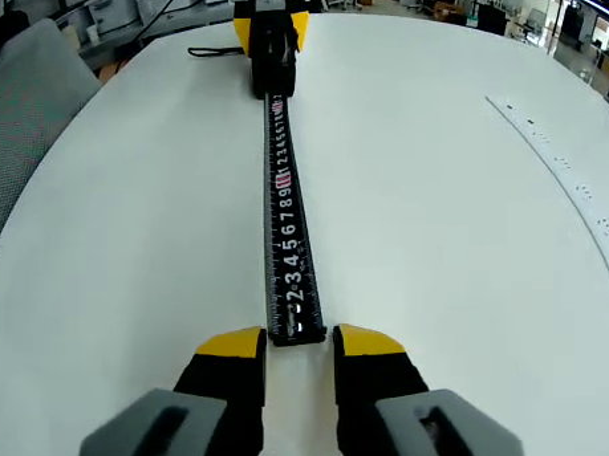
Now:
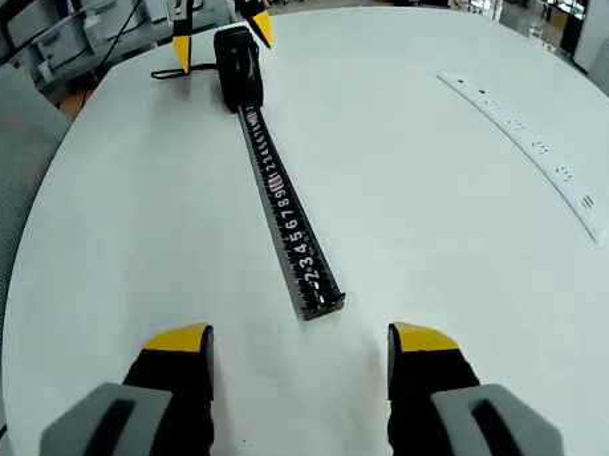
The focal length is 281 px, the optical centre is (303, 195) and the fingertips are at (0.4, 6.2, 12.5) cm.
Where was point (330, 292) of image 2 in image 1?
[311, 320]
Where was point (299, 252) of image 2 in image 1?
[288, 264]
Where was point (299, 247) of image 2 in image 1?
[289, 258]
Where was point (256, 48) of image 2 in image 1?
[295, 34]
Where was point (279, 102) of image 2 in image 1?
[311, 97]
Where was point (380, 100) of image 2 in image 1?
[421, 111]
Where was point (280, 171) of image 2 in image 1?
[291, 168]
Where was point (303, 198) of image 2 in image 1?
[309, 202]
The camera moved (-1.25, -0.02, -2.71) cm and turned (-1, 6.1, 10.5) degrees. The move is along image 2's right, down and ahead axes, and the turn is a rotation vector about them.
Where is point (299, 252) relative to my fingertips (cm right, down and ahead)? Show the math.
In image 1: (288, 264)
Lens distortion: small
Corrected for the turn = (288, 264) rotated by (1, -6.1, -10.5) degrees = (271, 264)
Parallax in x = 271 - 299 = -28 px
Pixels from centre = 271 - 303 = -32 px
Depth = (focal length · move right - pixels from centre · move ahead) / parallax = (281 · (-1.25) - (-32) · (-2.71)) / (-28) = (-351.25 - 86.72) / (-28) = -437.97 / (-28) = 15.6 cm
Right of the camera = (x - centre x) · depth / focal length = (299 - 303) · 15.6 / 281 = -0.2 cm
Down from the camera = (y - centre y) · depth / focal length = (252 - 195) · 15.6 / 281 = 3.2 cm
Offset = (right, down, depth) - fingertips = (-0.2, 3.2, 15.6) - (0.4, 6.2, 12.5) = (-0.6, -3.0, 3.1) cm
Between the fingers? no
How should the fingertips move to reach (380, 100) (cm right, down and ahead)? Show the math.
In image 1: (421, 111)
Lens distortion: too large to triangulate
Estimated depth ≈ 29.5 cm
Right of the camera ≈ 8.6 cm
Down from the camera ≈ -10.7 cm
Offset = (right, down, depth) - fingertips = (8.6, -10.7, 29.5) - (0.4, 6.2, 12.5) = (8.2, -16.9, 17.0) cm
Between the fingers? no
